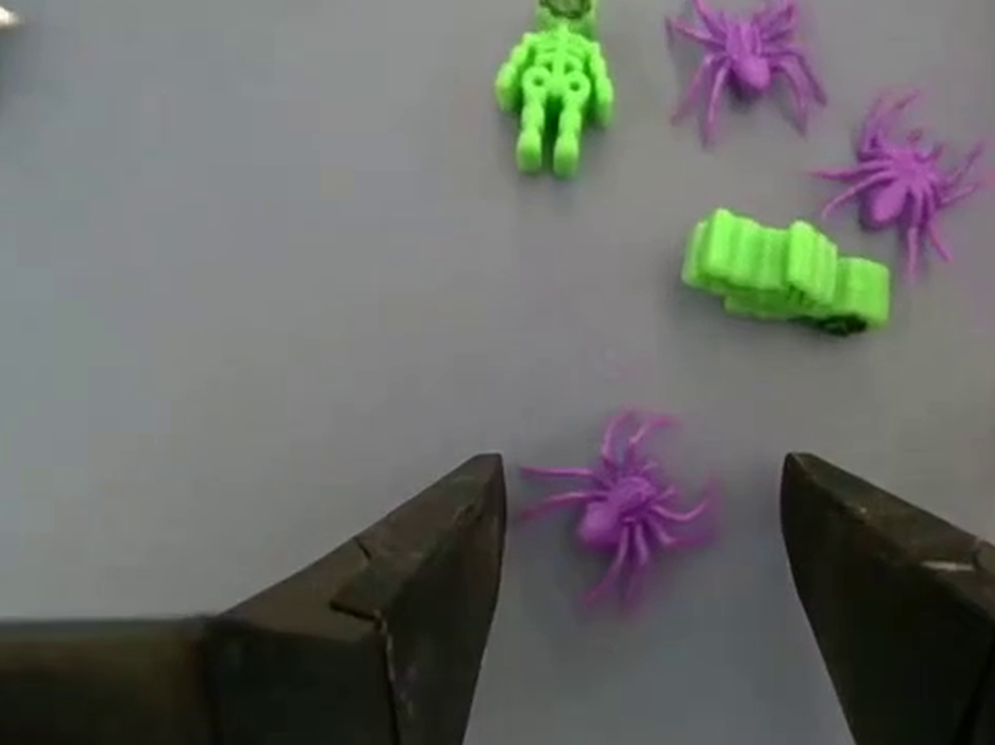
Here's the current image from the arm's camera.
Gripper vs the green ridged plastic trinket at 785,271 in the camera picture: move up or move down to point straight at it? up
lateral offset of the green ridged plastic trinket at 785,271 from the gripper fingers in centimeters? 2.0 cm right
I want to know the distance between the gripper fingertips and the small purple plastic spider at 625,502. In centimeters, please. 0.5 cm
Along the gripper's pointing direction, how far is the fingertip plane from the green ridged plastic trinket at 785,271 in centimeters? 0.6 cm
